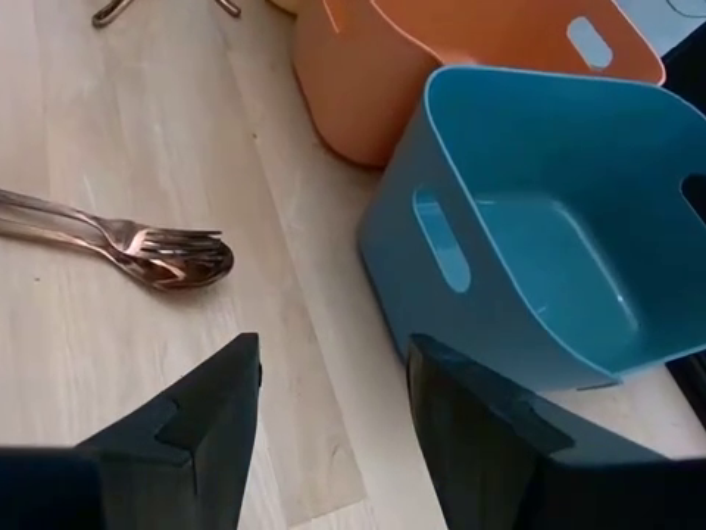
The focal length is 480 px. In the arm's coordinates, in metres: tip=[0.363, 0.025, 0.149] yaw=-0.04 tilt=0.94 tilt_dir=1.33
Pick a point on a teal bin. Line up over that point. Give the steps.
Teal bin: at (553, 251)
Spot straight below the gripper: (228, 464)
Gap right in the picture: about 0.264 m
Gap up in the picture: about 0.181 m
Picture right, in the arm's axes = (cos(yaw), sin(yaw)) = (cos(-0.04), sin(-0.04)) = (0.999, -0.040)
Picture up, in the arm's axes = (-sin(yaw), cos(yaw)) = (0.040, 0.999)
Move = gap right * picture right + gap up * picture up = 0.264 * (0.999, -0.040) + 0.181 * (0.040, 0.999) = (0.271, 0.170) m
Target = tip + move = (0.363, 0.025) + (0.271, 0.170) = (0.634, 0.195) m
Distance to move = sqrt(0.271^2 + 0.170^2) = 0.320 m
Lined up before the move (within 0.02 m)? 0.320 >= 0.02, so no
